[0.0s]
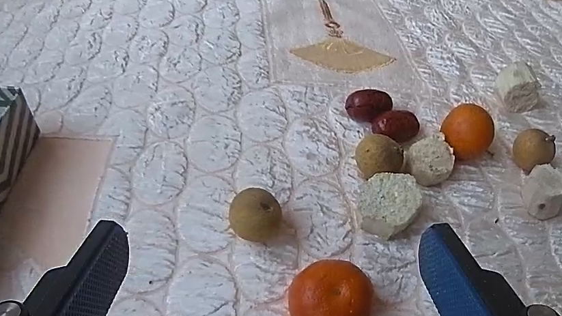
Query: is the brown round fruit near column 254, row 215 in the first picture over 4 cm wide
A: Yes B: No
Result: B
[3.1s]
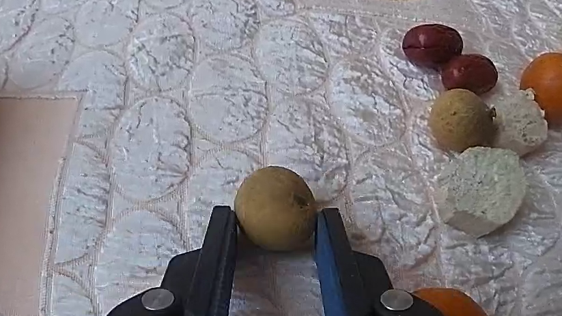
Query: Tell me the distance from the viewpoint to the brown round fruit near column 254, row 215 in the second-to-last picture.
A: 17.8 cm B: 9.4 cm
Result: A
